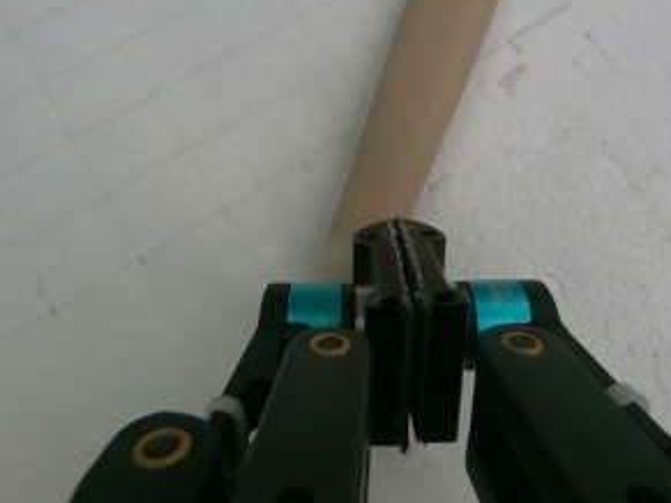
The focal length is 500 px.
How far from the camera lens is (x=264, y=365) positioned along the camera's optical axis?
76mm

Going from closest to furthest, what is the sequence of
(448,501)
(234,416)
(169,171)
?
(234,416)
(448,501)
(169,171)

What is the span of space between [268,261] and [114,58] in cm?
7.4

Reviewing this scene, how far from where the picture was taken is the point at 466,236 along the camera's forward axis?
0.127 m

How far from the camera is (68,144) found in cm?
13.3

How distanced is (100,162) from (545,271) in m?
0.118

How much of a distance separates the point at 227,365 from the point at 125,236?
0.137ft

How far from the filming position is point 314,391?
61 mm

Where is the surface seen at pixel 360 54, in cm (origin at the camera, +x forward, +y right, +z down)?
(14.1, 0.7, -5.6)

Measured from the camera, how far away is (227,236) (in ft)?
0.413

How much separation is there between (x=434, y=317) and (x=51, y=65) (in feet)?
0.425

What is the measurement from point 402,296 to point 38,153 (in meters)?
0.109

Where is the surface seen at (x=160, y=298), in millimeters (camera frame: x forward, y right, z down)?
(121, -42, 11)

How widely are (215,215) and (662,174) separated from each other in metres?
0.119

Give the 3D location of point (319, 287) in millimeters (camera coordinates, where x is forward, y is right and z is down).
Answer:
(86, -3, 6)

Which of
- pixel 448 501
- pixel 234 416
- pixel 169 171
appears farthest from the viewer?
pixel 169 171

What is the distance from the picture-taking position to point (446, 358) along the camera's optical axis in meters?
0.075

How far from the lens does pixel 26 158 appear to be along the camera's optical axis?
0.431 feet

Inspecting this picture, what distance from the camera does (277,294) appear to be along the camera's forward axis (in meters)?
0.086

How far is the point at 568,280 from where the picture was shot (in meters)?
0.124

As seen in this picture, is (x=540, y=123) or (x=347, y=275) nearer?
(x=347, y=275)

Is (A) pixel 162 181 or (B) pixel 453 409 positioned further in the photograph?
(A) pixel 162 181

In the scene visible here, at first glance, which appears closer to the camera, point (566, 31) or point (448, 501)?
point (448, 501)
